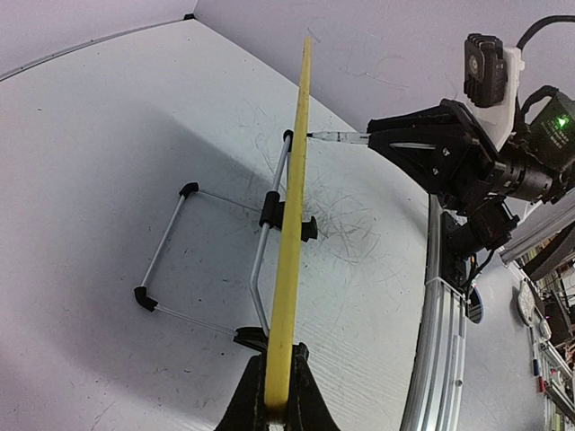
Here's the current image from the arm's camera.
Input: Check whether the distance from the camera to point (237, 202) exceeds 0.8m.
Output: nope
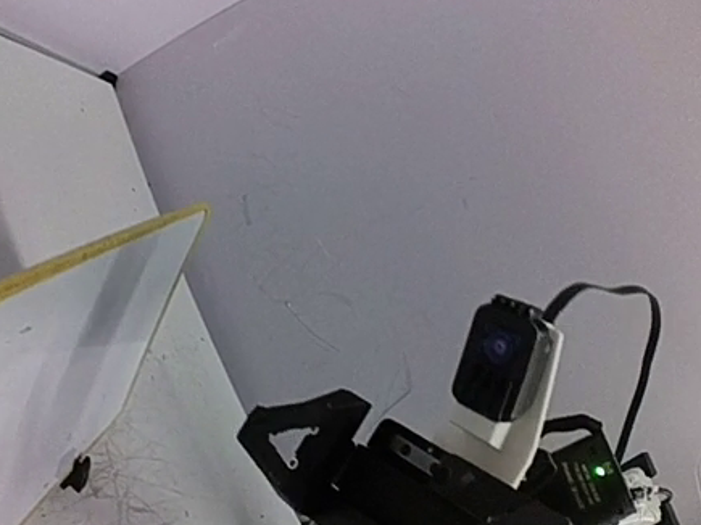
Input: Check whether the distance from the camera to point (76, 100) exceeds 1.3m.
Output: nope
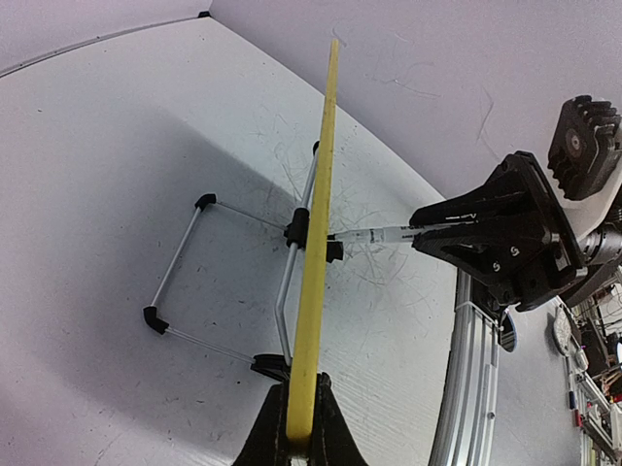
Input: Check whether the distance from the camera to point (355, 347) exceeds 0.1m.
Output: yep
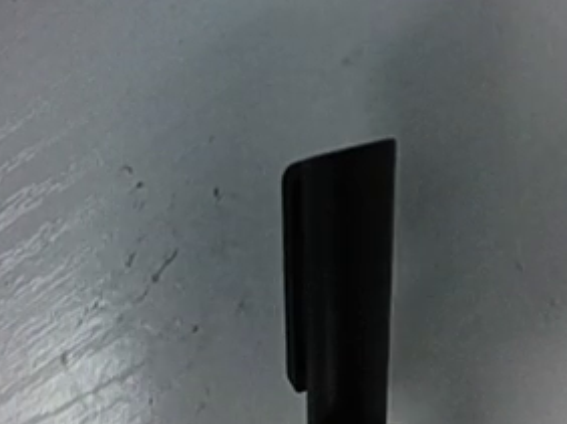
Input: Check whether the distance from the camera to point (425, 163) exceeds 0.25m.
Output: nope
